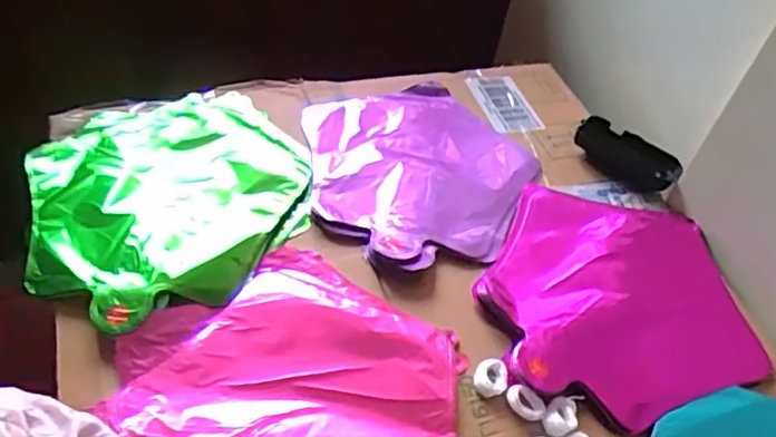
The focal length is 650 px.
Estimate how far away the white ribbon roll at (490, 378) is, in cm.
49.9
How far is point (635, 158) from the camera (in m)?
0.703
